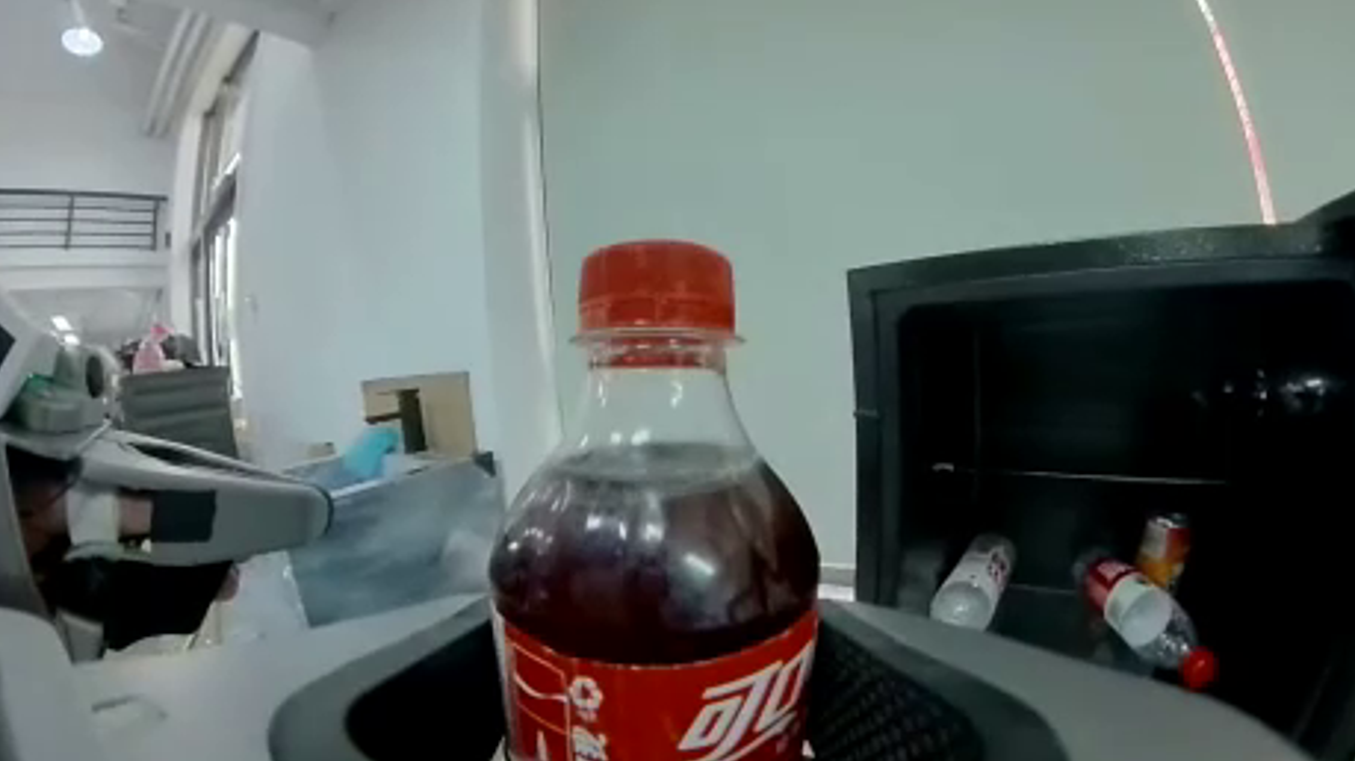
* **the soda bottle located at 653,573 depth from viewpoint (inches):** 2.7
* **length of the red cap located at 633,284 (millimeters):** 31
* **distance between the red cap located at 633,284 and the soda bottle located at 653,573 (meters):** 0.053
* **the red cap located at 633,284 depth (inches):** 3.3
